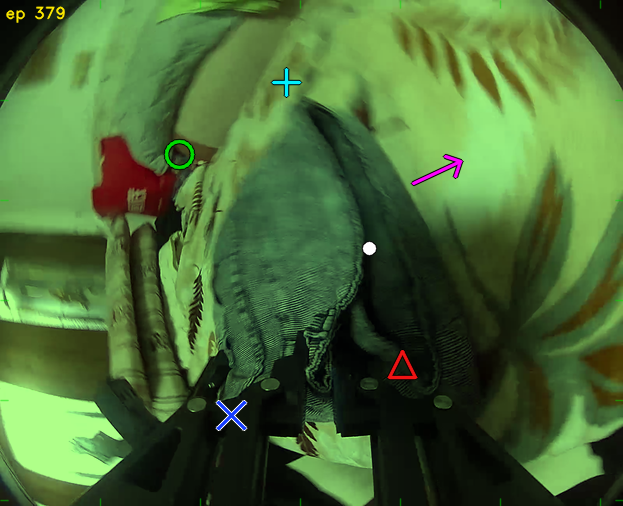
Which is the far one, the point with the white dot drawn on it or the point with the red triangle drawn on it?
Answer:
The point with the white dot drawn on it
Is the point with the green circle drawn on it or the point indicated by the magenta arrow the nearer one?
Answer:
The point indicated by the magenta arrow
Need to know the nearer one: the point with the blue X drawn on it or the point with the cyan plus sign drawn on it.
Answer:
The point with the blue X drawn on it
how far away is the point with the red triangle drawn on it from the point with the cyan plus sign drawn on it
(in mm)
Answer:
394mm
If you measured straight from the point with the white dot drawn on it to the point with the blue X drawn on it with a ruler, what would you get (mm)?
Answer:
94mm
